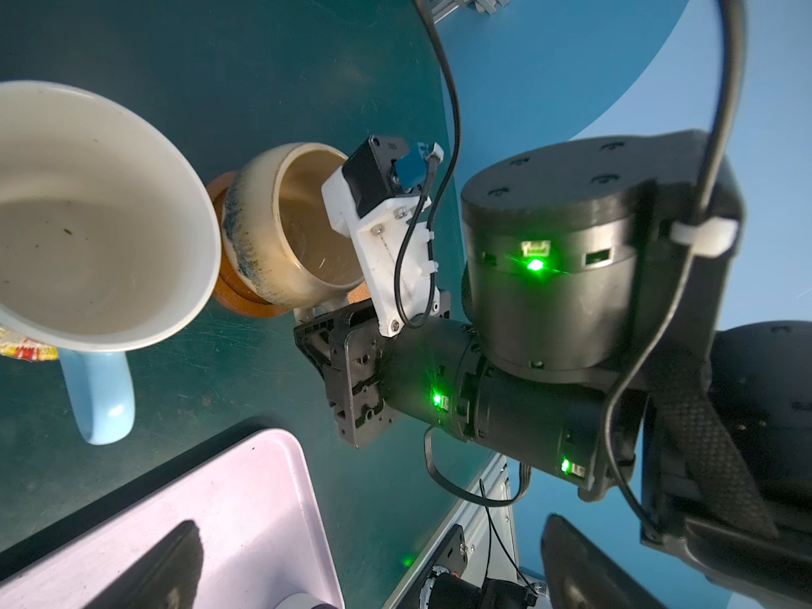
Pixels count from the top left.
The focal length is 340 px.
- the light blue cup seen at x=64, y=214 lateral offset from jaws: left: 6 in
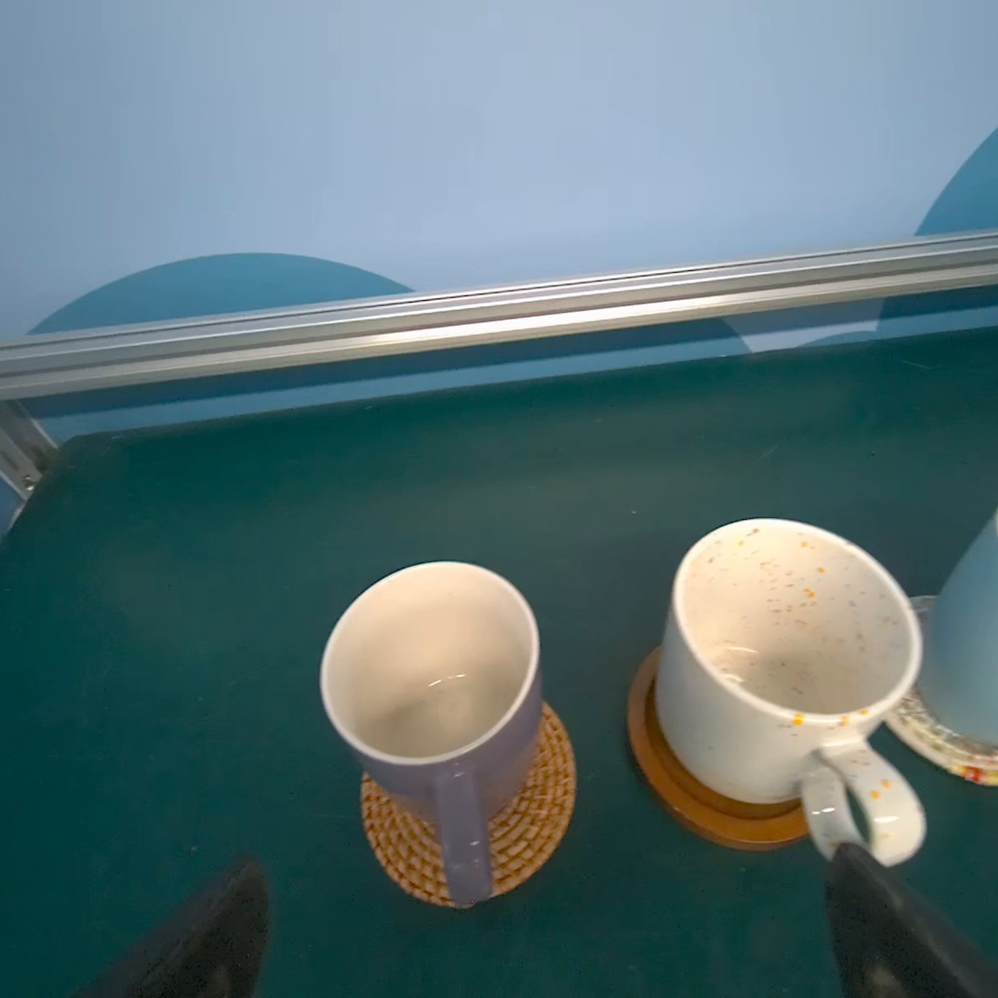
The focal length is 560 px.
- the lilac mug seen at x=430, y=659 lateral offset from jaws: left: 2 in
